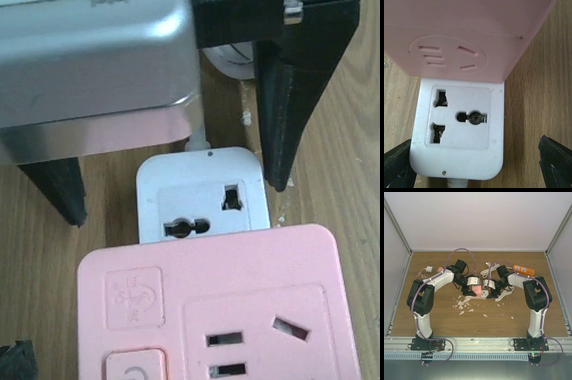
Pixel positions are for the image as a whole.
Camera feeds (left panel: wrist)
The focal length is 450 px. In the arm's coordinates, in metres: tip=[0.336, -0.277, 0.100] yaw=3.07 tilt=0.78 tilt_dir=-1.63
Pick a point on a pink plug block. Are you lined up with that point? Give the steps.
Pink plug block: at (221, 355)
Where the gripper would land, going straight down: (234, 371)
Offset right in the image ≈ -0.002 m
Offset up in the image ≈ 0.003 m
Image right, in the arm's axes = (cos(yaw), sin(yaw)) = (cos(3.07), sin(3.07)) = (-0.997, 0.072)
Image up, in the arm's axes = (-sin(yaw), cos(yaw)) = (-0.072, -0.997)
Move = offset right · image right + offset up · image up = -0.002 · (-0.997, 0.072) + 0.003 · (-0.072, -0.997) = (0.002, -0.003) m
New position = tip + move = (0.336, -0.277) + (0.002, -0.003) = (0.338, -0.280) m
Distance to move = √(0.002² + (-0.003)²) = 0.004 m
Lined up (within 0.02 m)? 0.004 < 0.02, so yes
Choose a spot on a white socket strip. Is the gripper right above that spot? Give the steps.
White socket strip: at (202, 194)
Where the gripper would land, going straight down: (234, 371)
Offset right in the image ≈ -0.011 m
Offset up in the image ≈ 0.062 m
Image right, in the arm's axes = (cos(yaw), sin(yaw)) = (cos(3.07), sin(3.07)) = (-0.997, 0.072)
Image up, in the arm's axes = (-sin(yaw), cos(yaw)) = (-0.072, -0.997)
Move = offset right · image right + offset up · image up = -0.011 · (-0.997, 0.072) + 0.062 · (-0.072, -0.997) = (0.007, -0.063) m
New position = tip + move = (0.336, -0.277) + (0.007, -0.063) = (0.343, -0.340) m
Distance to move = √(0.007² + (-0.063)²) = 0.063 m
Lined up (within 0.02 m)? 0.063 ≥ 0.02, so no
